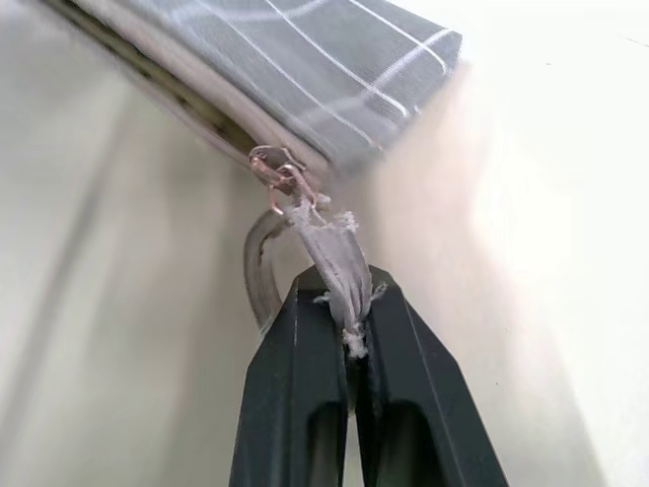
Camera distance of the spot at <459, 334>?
11.7 cm.
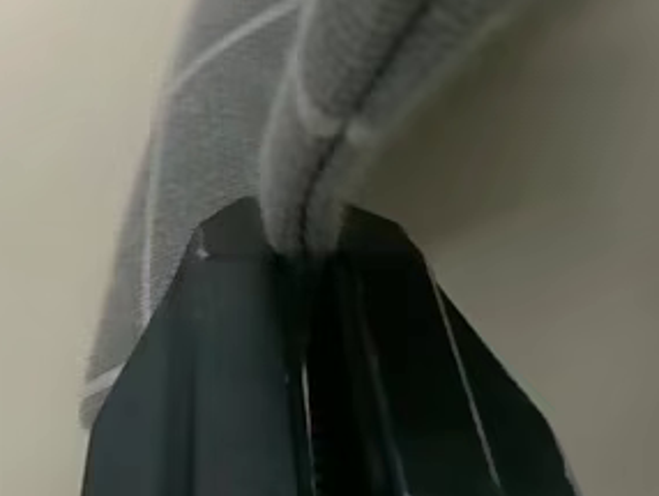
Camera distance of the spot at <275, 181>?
7.7 cm.
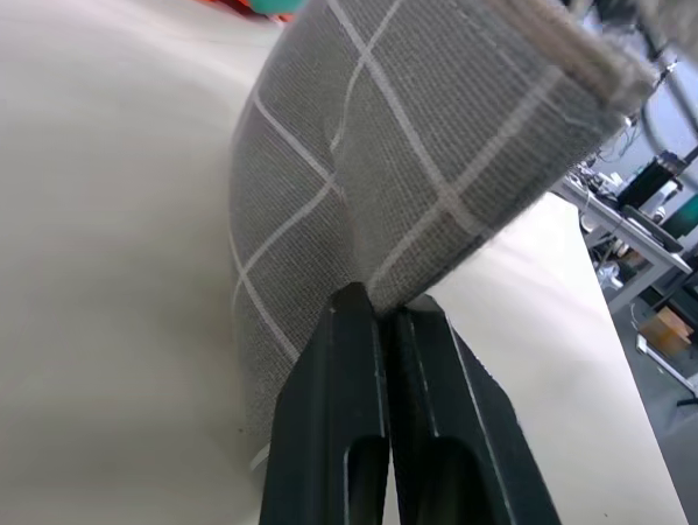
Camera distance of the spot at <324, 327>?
6.9 cm.
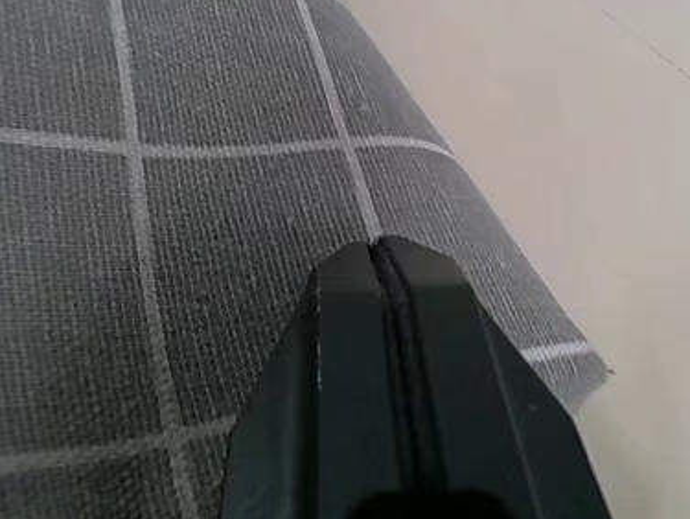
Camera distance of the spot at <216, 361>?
8.8 cm.
